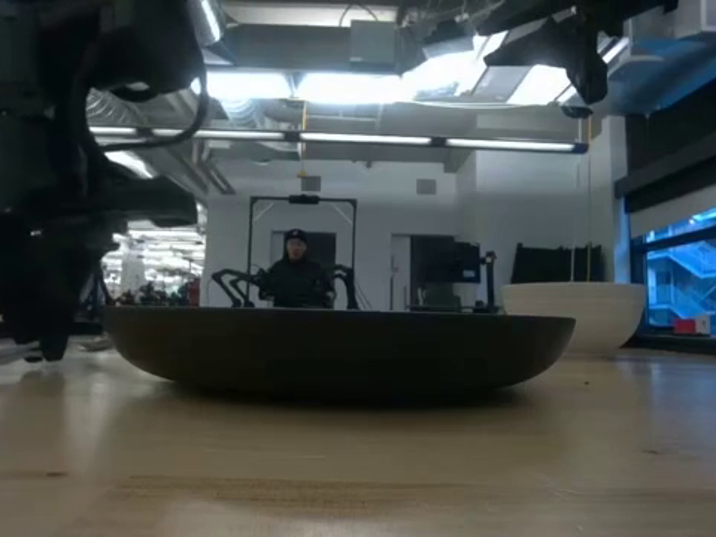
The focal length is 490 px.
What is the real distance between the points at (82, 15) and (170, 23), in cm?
4.4
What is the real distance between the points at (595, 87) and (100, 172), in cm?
41.1
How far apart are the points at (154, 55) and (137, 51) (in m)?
0.008
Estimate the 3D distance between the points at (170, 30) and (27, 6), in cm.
8.9
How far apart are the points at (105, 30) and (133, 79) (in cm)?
3.2
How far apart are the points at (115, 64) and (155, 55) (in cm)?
2.6
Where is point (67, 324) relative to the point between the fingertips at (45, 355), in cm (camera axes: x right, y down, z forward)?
1.0, -1.8, 0.6
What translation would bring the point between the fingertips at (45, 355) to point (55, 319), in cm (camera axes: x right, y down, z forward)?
1.0, -2.2, -0.7
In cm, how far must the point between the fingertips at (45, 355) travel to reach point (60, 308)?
3.2
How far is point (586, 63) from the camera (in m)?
0.442
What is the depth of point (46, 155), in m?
0.279
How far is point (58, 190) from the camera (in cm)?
28.1
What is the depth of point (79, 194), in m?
0.294
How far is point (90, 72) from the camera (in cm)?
27.3
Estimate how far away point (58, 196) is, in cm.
28.2
